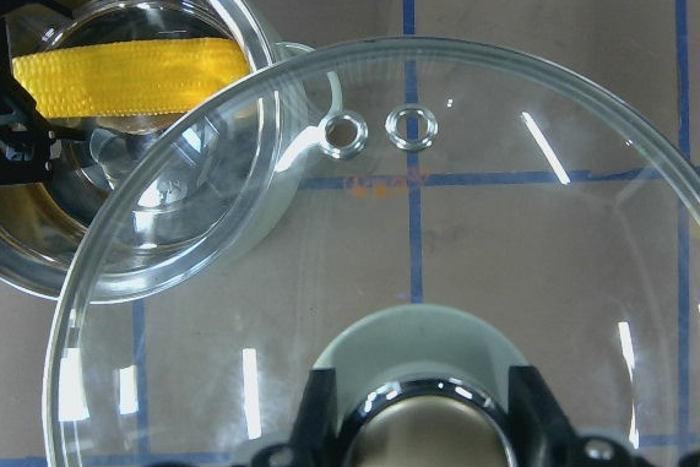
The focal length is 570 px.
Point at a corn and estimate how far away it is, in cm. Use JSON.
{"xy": [151, 77], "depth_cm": 39.3}
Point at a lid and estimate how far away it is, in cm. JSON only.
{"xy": [378, 222], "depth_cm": 39.8}
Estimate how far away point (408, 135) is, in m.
0.24
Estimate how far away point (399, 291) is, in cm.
45.4
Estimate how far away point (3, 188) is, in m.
0.40
